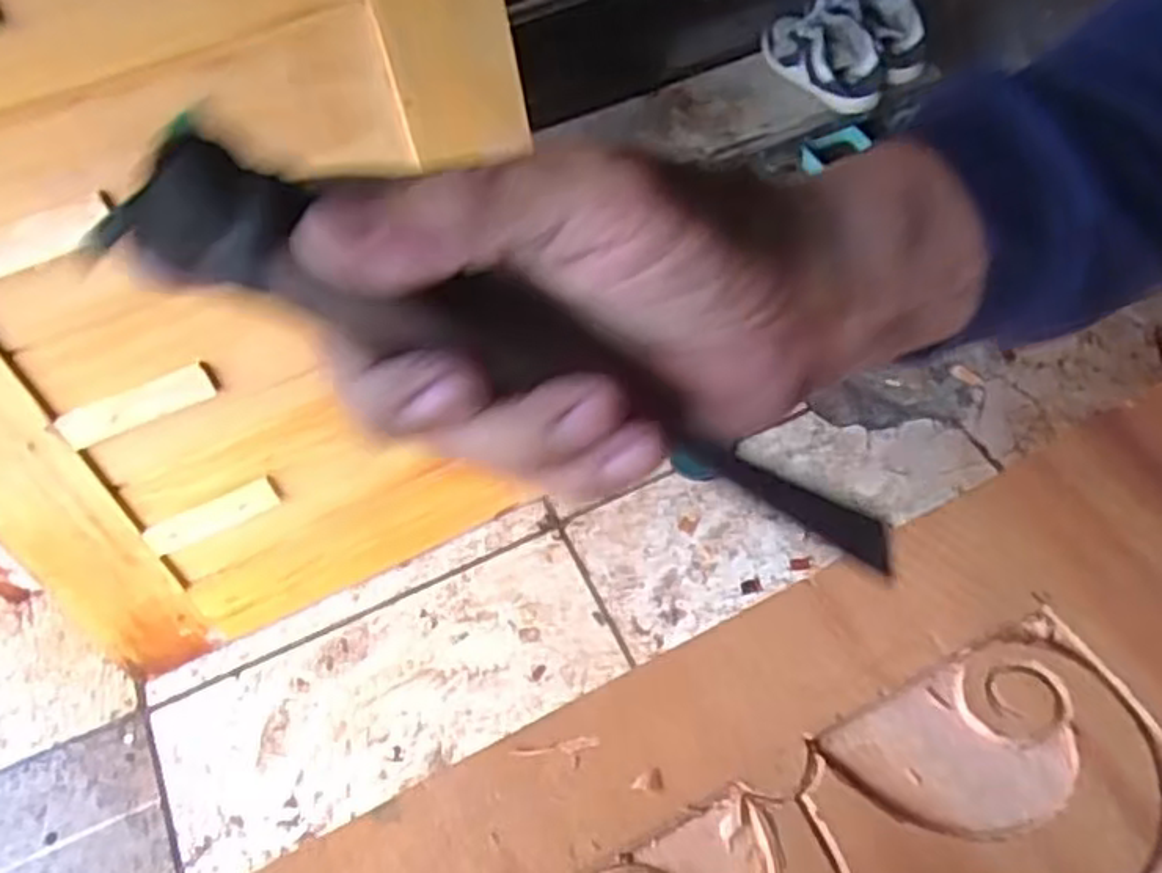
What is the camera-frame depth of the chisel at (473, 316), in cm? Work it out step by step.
Edges: (106, 214), (890, 535)
Actual size across the view ≈ 21.4 cm
Apparent size = √((890 − 106)² + (535 − 214)²) = 847 px
Focal length ≈ 960 px
Distance from the camera = focal length × actual size / apparent size = 960 × 21.4 / 847 = 24.3 cm
